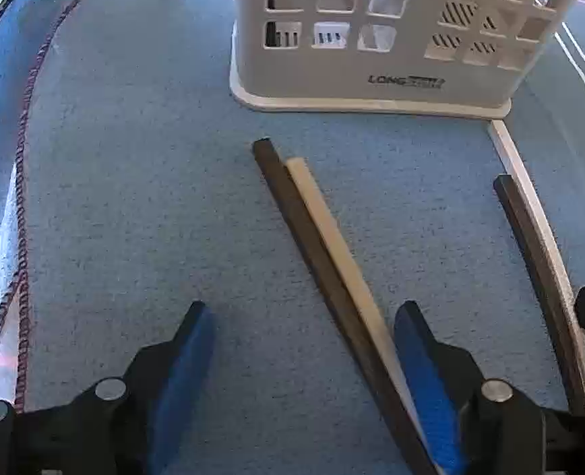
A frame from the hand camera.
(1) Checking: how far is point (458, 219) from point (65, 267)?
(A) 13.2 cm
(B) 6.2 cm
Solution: A
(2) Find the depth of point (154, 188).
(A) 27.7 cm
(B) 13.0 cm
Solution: B
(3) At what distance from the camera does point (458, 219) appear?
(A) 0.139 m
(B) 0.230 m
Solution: A
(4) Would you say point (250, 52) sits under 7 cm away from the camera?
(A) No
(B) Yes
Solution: A
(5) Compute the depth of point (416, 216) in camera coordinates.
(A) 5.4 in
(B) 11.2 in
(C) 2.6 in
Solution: A
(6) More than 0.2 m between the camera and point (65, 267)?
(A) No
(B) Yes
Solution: A
